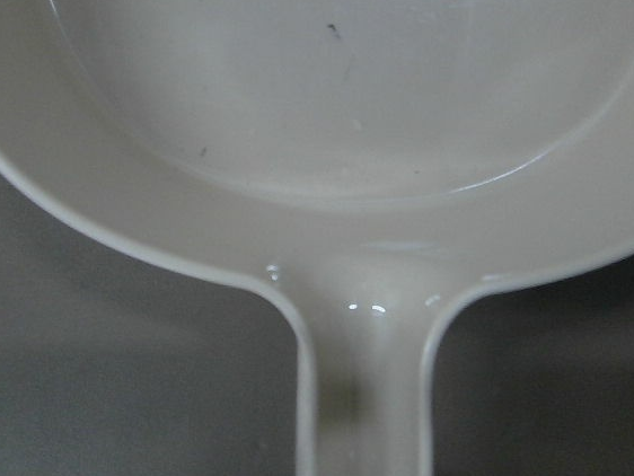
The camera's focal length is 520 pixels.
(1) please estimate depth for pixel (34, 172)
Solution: It's 136 mm away.
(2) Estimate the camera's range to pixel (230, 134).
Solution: Roughly 173 mm.
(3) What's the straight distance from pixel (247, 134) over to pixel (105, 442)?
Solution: Estimated: 129 mm.
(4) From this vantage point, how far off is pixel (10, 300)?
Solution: Its depth is about 189 mm.
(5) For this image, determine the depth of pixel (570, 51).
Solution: 169 mm, roughly.
